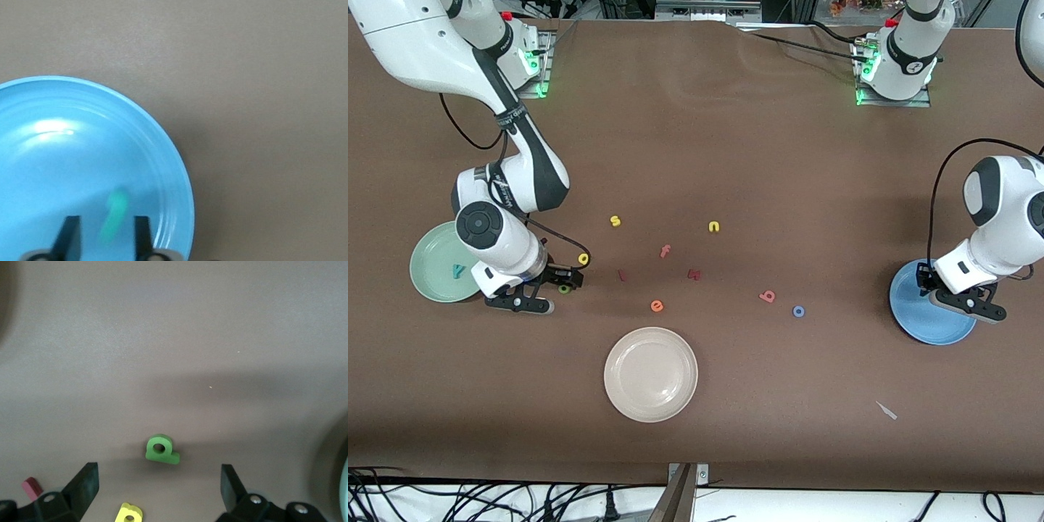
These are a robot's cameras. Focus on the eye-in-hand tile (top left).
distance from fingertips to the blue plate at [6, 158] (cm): 11.5
